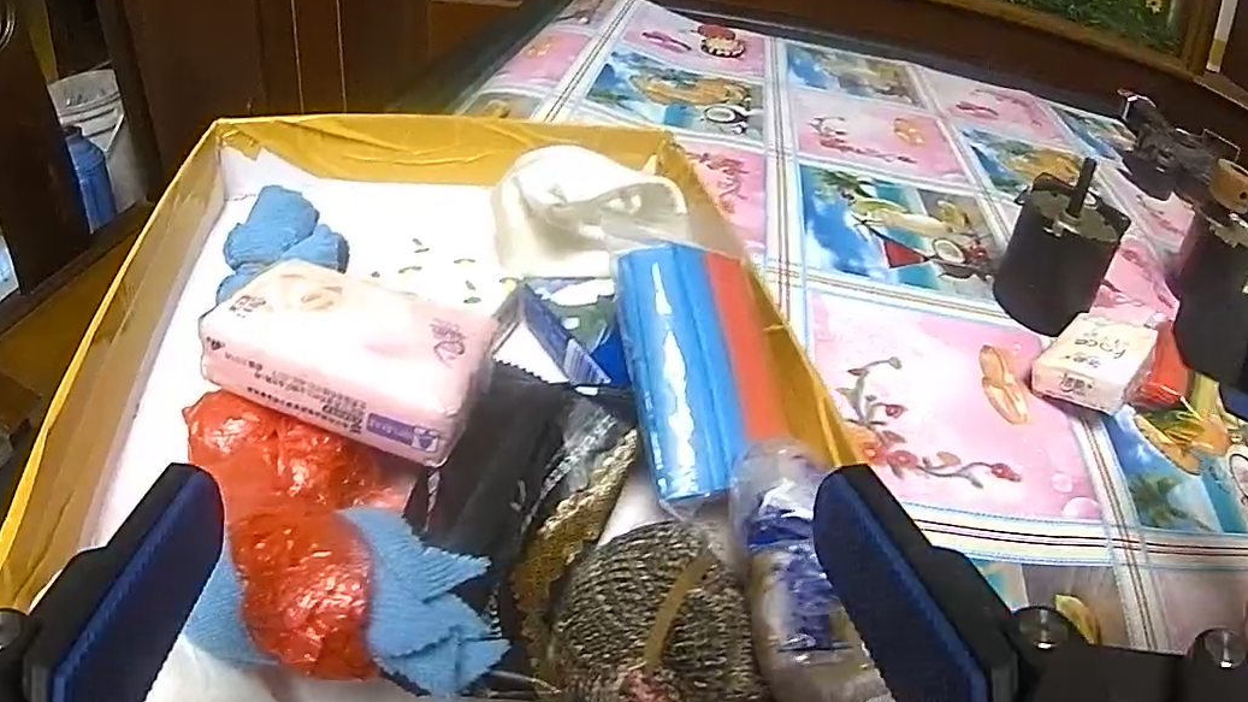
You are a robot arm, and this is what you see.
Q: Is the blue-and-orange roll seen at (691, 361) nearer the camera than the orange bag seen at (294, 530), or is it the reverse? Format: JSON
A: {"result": "orange bag"}
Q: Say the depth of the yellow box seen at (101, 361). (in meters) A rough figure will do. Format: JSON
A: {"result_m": 0.22}
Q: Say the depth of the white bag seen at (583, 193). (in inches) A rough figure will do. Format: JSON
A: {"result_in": 11}
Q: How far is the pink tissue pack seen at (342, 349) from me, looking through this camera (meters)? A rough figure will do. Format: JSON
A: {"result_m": 0.19}
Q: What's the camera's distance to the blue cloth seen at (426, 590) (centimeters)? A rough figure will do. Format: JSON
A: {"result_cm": 13}
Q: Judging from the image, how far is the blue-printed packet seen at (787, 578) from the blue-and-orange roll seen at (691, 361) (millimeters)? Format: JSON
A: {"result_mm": 85}
